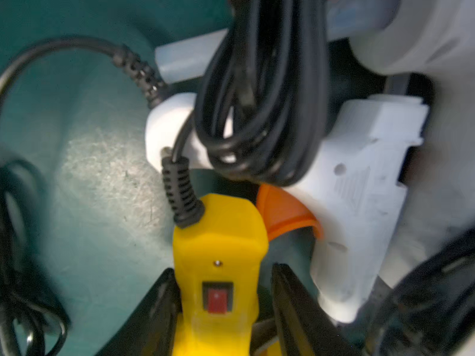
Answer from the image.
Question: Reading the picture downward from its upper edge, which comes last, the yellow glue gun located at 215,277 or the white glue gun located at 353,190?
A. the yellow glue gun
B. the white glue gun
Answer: A

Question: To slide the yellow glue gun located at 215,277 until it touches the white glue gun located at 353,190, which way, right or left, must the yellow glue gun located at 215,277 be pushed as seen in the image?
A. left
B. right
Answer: B

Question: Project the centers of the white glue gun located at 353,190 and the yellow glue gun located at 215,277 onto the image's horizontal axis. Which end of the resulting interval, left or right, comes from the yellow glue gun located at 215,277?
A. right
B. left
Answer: B

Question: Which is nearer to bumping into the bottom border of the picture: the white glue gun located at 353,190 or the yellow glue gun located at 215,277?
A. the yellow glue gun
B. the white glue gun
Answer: A

